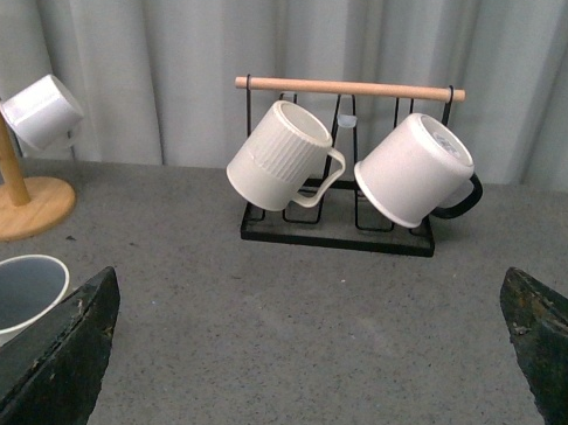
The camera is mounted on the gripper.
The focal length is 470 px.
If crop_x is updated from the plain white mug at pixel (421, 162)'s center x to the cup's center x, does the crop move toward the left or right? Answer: left
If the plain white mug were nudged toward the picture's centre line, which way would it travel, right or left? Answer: left
